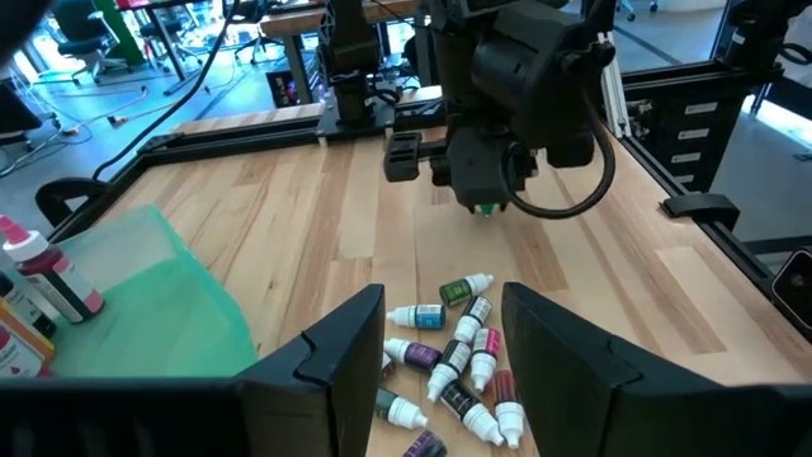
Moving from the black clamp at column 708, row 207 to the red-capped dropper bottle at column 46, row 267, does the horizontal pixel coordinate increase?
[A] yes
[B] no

[B] no

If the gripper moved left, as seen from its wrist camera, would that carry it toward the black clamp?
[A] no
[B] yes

[A] no

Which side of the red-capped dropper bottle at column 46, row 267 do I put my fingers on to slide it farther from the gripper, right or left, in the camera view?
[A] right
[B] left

[A] right

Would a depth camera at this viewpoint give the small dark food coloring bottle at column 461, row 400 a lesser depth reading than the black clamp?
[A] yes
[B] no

[A] yes

